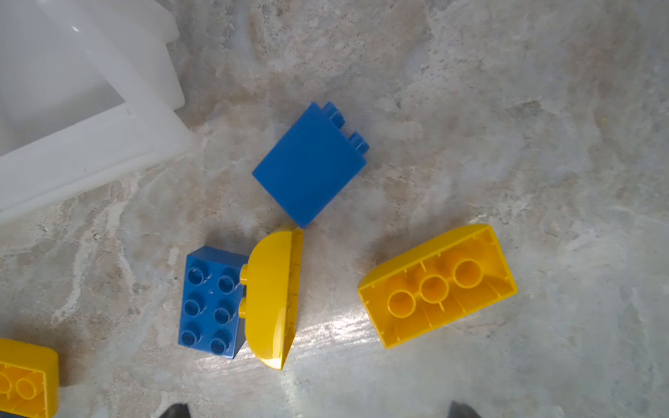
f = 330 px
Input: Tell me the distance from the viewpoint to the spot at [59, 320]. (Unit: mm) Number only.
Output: 199
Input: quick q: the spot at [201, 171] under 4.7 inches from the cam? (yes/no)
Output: No.
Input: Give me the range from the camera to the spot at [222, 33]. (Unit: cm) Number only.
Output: 16.7
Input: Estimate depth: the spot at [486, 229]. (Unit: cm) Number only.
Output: 14.4
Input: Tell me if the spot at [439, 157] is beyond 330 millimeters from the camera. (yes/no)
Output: No.
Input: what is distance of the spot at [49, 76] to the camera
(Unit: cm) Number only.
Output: 17.5
